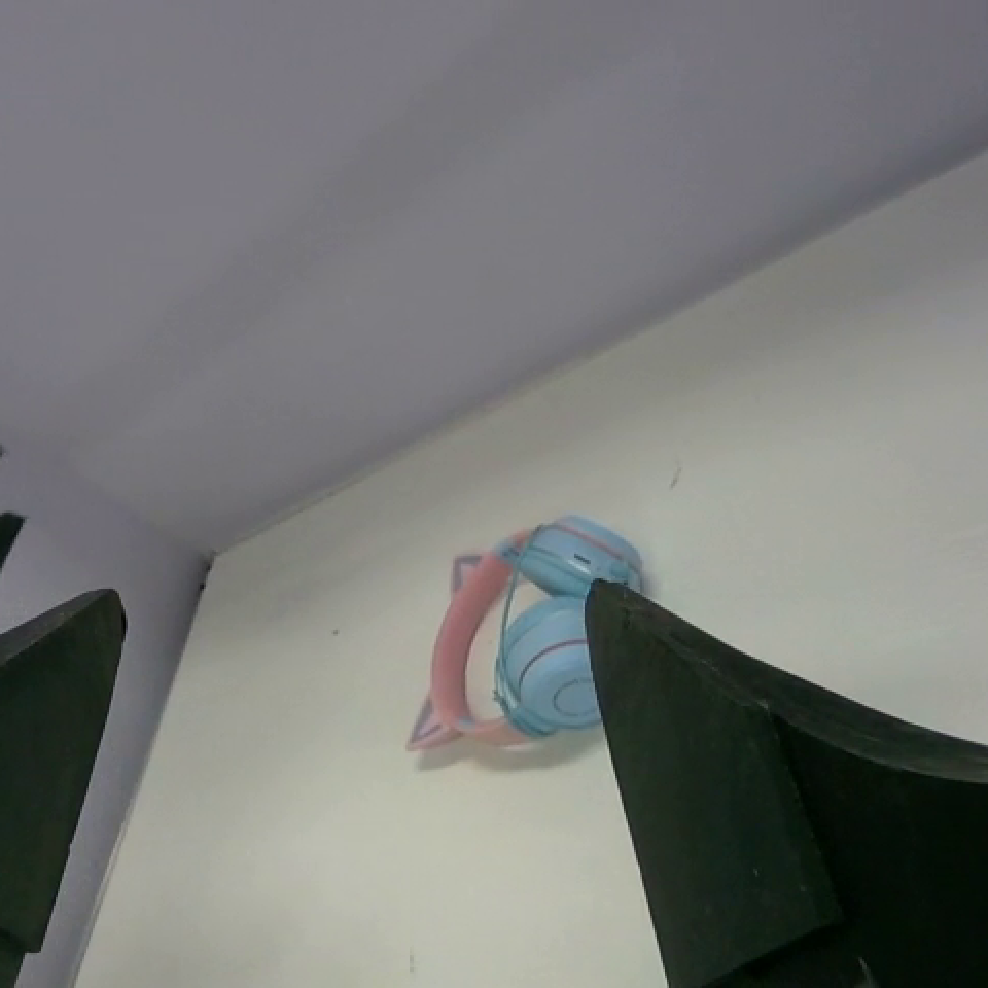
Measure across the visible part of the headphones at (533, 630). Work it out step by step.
Real size ≈ 16.4 cm
Endpoints: (498, 745), (569, 514)
Size in pixels = √((569 - 498)² + (745 - 514)²) = 242 px
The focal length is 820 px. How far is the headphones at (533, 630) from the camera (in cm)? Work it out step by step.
Depth = focal length · real size / size in pixels = 820 · 16.4 / 242 = 55.6 cm
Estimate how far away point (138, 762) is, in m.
0.97
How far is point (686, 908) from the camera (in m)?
0.10
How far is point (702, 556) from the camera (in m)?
0.55
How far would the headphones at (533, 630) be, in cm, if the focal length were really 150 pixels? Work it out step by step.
Depth = focal length · real size / size in pixels = 150 · 16.4 / 242 = 10.2 cm
